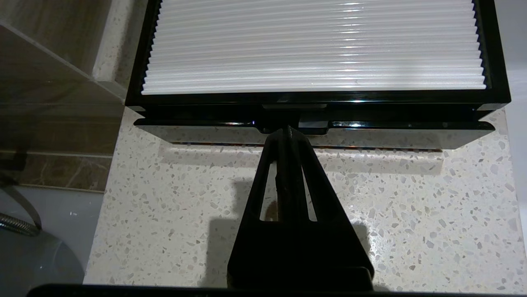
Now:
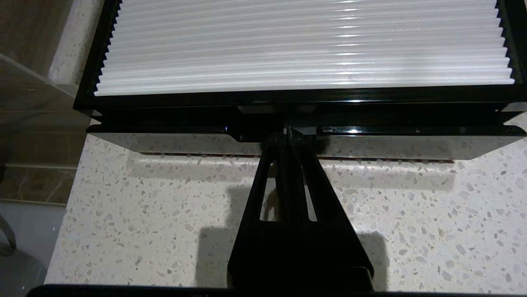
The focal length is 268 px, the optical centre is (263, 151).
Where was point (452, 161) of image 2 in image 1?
[440, 150]
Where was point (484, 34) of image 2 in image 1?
[465, 47]
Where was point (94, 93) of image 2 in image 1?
[141, 92]
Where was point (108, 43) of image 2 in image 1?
[150, 49]
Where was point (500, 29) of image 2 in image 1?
[478, 43]
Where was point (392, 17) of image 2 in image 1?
[390, 32]
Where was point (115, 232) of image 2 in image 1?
[150, 209]
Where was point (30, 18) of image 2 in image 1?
[79, 25]
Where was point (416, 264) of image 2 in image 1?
[405, 235]
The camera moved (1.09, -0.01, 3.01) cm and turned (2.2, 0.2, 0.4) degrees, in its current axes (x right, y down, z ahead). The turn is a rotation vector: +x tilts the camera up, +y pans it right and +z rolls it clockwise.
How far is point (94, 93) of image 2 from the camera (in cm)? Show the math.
Same point in image 1: (141, 92)
Lens distortion: small
With the camera's turn undone = (141, 92) rotated by (-2.2, -0.2, -0.4) degrees = (140, 103)
Shift in x = 140 - 94 = 46 px
Pixels from centre = 140 - 263 = -123 px
Depth = (focal length · move right - pixels from centre · move ahead) / shift = (268 · 1.09 - (-123) · 3.01) / 46 = (292.12 - (-370.23)) / 46 = 662.35 / 46 = 14.4 cm
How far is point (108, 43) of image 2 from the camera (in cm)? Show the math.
Same point in image 1: (150, 49)
Lens distortion: small
With the camera's turn undone = (150, 49) rotated by (-2.2, -0.2, -0.4) degrees = (150, 61)
Shift in x = 150 - 108 = 42 px
Pixels from centre = 150 - 263 = -113 px
Depth = (focal length · move right - pixels from centre · move ahead) / shift = (268 · 1.09 - (-113) · 3.01) / 42 = (292.12 - (-340.13)) / 42 = 632.25 / 42 = 15.1 cm
